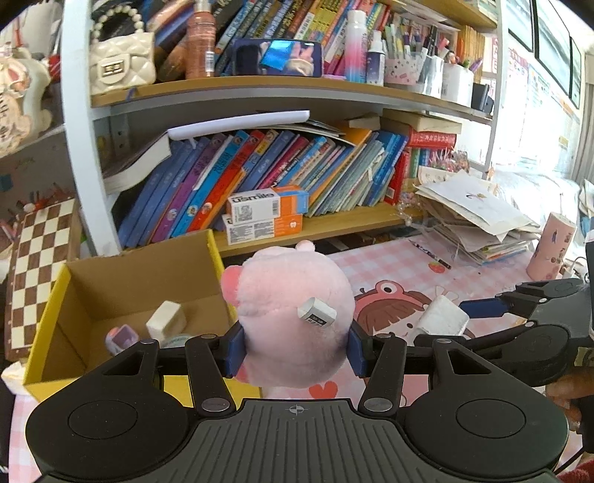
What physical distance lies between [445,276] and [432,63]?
434 millimetres

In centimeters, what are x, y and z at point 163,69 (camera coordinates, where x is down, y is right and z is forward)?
(-29.3, -21.0, 32.4)

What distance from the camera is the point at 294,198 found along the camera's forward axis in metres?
0.493

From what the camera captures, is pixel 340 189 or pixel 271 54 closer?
pixel 271 54

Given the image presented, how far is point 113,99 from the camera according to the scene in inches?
10.77

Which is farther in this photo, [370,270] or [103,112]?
[370,270]

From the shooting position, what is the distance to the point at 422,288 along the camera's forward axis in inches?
18.16

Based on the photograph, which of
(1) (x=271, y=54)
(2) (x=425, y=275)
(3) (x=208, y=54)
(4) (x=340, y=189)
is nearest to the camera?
(3) (x=208, y=54)

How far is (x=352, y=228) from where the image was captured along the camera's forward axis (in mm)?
568

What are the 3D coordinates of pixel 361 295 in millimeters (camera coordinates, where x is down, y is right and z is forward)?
(64, 105, 447)

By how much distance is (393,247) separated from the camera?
57.6 centimetres

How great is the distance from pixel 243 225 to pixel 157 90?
27.0cm

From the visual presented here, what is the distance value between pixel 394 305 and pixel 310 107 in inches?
20.19

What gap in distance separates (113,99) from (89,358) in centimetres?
36.9

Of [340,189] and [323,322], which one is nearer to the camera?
[323,322]

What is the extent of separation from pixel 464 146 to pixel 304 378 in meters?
0.886

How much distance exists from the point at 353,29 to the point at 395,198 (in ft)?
1.386

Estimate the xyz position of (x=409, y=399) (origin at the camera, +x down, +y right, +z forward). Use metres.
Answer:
(0.173, 0.134, 0.282)

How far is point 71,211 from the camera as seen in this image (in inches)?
13.80

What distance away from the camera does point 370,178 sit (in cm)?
60.4

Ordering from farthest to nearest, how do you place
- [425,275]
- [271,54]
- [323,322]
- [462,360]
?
1. [425,275]
2. [271,54]
3. [323,322]
4. [462,360]

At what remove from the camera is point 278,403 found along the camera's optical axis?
61 millimetres

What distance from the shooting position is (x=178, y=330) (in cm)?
35.0
